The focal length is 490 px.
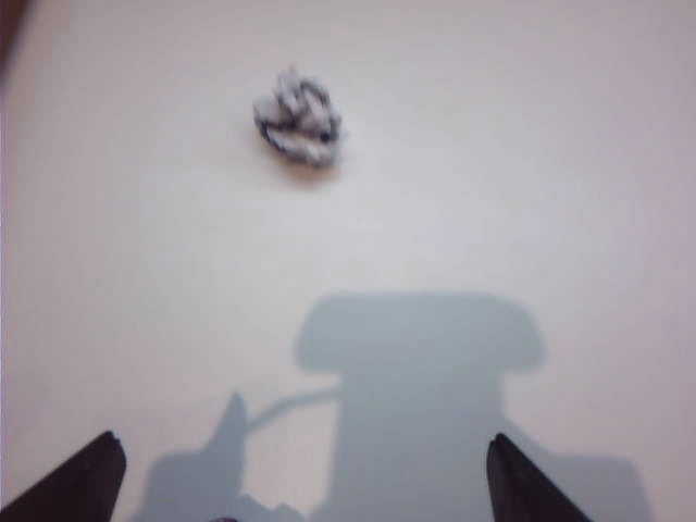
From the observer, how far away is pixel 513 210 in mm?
199

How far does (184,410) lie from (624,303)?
0.539ft

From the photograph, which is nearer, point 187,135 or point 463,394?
point 463,394

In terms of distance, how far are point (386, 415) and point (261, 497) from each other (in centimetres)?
4.9

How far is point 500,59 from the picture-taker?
226 millimetres

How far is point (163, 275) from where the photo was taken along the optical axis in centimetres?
19.2

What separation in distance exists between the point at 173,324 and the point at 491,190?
0.444 ft

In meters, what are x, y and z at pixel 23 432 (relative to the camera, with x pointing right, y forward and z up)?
(-0.116, 0.173, -0.060)

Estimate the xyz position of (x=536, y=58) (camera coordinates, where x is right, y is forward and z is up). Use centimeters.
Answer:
(8.3, 22.6, 9.1)

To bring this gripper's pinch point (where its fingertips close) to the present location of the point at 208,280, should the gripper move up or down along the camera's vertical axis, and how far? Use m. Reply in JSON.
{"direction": "up", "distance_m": 0.029}

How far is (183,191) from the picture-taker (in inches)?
8.08

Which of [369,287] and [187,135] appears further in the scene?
[187,135]

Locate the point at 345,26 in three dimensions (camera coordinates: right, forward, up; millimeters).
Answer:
(-4, 235, 110)

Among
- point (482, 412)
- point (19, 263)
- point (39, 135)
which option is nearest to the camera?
point (482, 412)

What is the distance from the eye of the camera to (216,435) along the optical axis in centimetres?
17.1

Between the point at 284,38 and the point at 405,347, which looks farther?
the point at 284,38

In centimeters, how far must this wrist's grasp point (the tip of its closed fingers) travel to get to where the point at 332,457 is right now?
7.8

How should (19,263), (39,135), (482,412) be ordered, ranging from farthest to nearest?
(39,135), (19,263), (482,412)

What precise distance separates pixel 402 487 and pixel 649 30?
228mm

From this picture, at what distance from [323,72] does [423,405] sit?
15.1cm

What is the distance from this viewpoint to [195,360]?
0.18 metres

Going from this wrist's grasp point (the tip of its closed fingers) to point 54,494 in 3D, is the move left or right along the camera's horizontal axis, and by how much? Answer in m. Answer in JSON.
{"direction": "left", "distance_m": 0.037}

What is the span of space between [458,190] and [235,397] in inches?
4.63

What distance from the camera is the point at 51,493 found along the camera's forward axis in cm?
7.7

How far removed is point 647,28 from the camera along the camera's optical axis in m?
0.23

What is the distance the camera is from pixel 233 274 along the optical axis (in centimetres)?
19.2

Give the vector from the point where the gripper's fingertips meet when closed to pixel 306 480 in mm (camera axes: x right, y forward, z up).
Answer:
(-7, 70, -36)
